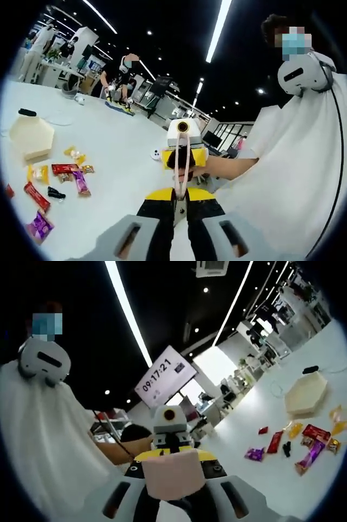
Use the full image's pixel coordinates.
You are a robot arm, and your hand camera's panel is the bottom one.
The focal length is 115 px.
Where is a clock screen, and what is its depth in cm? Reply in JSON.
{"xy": [165, 375], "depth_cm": 101.1}
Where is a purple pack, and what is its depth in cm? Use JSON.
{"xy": [253, 453], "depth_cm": 25.4}
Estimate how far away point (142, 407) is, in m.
4.785
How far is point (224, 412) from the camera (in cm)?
231.1
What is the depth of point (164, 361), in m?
0.983
